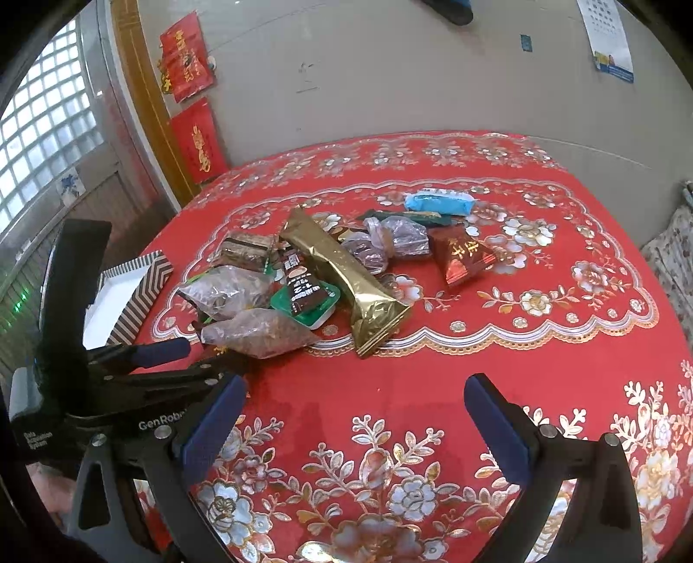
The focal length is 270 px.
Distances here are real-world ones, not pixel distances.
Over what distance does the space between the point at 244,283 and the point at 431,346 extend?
6.10 inches

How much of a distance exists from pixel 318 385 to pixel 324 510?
0.285 ft

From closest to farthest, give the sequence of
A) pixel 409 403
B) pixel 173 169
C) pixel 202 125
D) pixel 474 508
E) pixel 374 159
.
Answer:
1. pixel 474 508
2. pixel 409 403
3. pixel 374 159
4. pixel 202 125
5. pixel 173 169

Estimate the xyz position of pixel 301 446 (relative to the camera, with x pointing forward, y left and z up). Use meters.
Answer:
(0.150, 0.033, -0.095)

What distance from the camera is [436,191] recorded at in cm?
28.4

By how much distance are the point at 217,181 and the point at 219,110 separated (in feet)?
0.732

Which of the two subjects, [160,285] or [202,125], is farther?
[202,125]

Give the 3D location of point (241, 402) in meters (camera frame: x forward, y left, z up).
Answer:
(0.102, 0.049, -0.045)

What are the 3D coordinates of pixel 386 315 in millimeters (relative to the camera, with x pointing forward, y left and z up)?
(182, -23, -12)

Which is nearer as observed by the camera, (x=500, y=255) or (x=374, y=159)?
(x=500, y=255)

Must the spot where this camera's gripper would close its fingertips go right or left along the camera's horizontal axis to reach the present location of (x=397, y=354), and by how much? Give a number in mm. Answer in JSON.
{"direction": "right", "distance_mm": 30}

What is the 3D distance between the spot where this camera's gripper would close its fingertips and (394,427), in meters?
0.052

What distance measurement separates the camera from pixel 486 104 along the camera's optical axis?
0.459 metres

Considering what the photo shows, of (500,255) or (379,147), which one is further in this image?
(379,147)

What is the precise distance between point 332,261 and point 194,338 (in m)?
0.160

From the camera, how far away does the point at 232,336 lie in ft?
0.535

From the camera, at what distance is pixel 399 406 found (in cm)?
15.7

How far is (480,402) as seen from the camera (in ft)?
0.300

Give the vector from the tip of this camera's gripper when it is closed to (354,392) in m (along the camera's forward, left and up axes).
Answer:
(0.041, 0.001, -0.026)

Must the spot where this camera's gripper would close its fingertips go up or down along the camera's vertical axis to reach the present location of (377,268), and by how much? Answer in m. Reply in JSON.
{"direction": "up", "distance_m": 0.061}

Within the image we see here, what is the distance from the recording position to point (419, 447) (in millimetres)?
136

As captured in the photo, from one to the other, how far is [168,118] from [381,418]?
96.8cm

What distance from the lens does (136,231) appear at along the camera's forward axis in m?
0.570

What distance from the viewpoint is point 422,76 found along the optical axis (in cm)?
44.5

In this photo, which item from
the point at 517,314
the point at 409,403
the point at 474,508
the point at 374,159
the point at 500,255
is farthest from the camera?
the point at 374,159

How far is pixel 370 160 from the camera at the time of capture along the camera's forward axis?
17.63 inches

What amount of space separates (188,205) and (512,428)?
2.301ft
